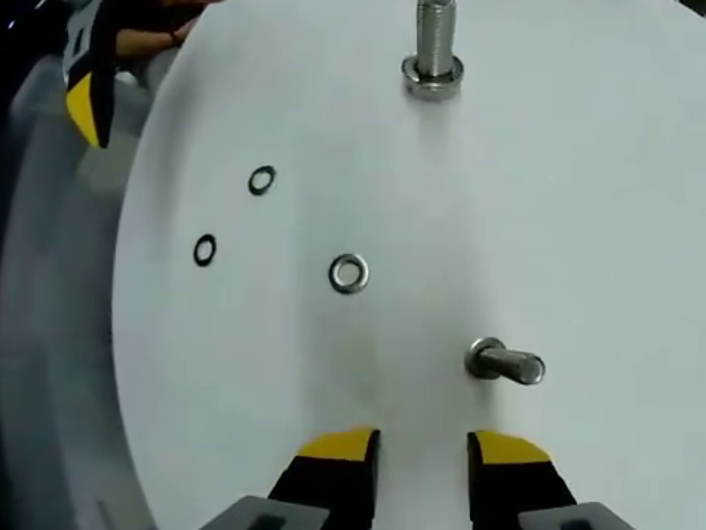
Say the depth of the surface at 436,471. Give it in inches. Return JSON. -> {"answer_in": 4.7}
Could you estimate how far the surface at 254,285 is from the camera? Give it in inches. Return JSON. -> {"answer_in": 6.3}
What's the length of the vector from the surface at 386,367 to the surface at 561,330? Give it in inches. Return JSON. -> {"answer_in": 3.4}
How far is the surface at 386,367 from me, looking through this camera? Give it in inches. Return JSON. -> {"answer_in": 5.3}
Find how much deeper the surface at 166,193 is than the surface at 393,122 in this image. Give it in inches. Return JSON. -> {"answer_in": 1.0}
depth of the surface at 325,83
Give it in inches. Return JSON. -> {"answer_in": 7.3}
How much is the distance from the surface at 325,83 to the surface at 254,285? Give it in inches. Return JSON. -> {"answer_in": 5.4}
